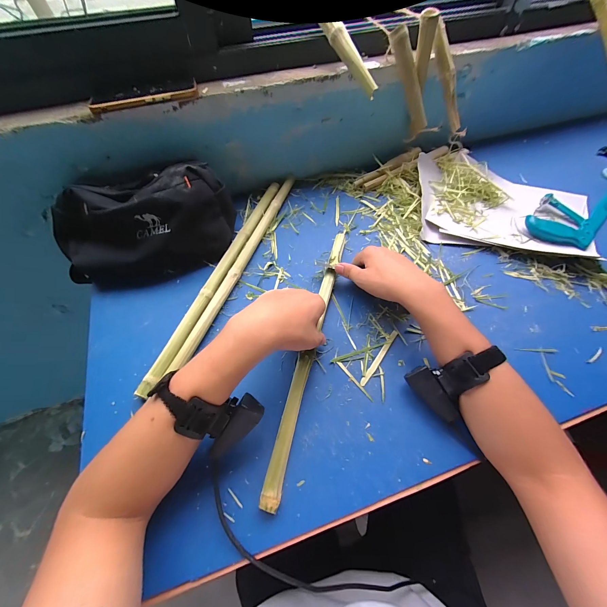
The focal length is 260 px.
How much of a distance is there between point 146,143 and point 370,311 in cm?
48.2

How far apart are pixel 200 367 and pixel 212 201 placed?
30.0 cm

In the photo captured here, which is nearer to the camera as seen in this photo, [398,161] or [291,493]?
[291,493]

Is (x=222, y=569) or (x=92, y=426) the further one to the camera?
(x=92, y=426)

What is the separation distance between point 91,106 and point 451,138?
2.137ft

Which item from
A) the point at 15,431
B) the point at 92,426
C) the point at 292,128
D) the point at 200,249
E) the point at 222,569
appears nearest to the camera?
the point at 222,569

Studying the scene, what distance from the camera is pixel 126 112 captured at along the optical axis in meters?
0.423

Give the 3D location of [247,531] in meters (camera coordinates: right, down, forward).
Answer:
(-0.061, 0.251, 0.290)

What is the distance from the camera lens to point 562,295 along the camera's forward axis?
43.9 centimetres

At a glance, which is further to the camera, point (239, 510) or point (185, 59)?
point (185, 59)

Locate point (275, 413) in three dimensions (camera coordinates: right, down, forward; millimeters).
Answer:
(-38, 147, 351)

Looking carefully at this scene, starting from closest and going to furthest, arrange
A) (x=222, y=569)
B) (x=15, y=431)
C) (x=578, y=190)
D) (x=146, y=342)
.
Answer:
1. (x=222, y=569)
2. (x=146, y=342)
3. (x=578, y=190)
4. (x=15, y=431)

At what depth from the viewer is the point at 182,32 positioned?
415 mm

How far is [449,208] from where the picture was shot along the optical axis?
0.536 meters

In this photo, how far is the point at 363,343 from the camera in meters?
0.401

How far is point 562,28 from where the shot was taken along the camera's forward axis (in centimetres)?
53.4

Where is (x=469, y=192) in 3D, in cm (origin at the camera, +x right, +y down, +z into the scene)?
(34.4, -22.9, 54.6)

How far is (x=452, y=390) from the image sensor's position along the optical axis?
32.1 centimetres

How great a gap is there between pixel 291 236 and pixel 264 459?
0.377 m

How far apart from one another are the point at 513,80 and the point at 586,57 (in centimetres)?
15.3

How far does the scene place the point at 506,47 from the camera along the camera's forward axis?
1.678 ft

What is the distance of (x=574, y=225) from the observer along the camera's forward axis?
0.506 m

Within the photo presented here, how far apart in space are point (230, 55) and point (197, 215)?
284mm
